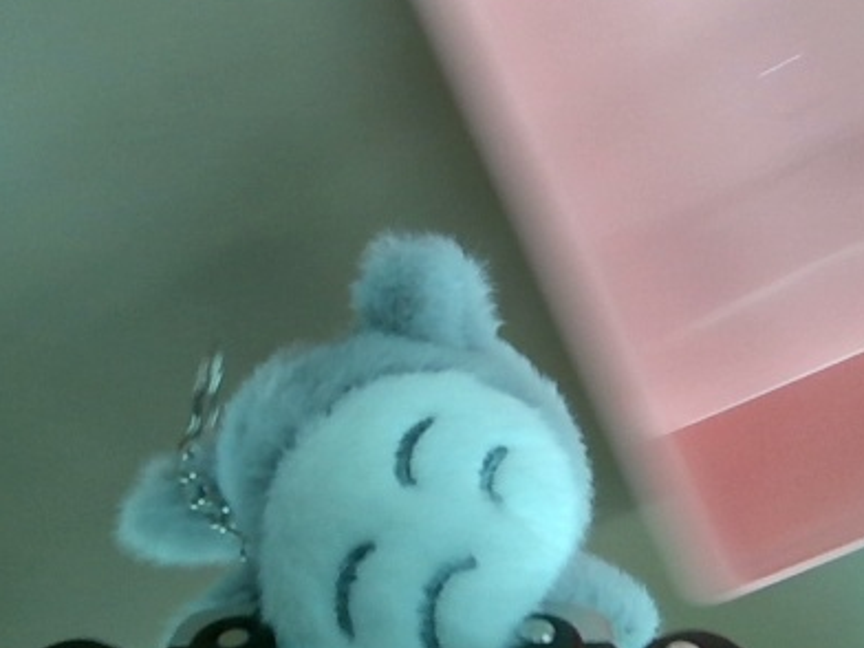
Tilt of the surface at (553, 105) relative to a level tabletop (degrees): 1
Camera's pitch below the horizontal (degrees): 63
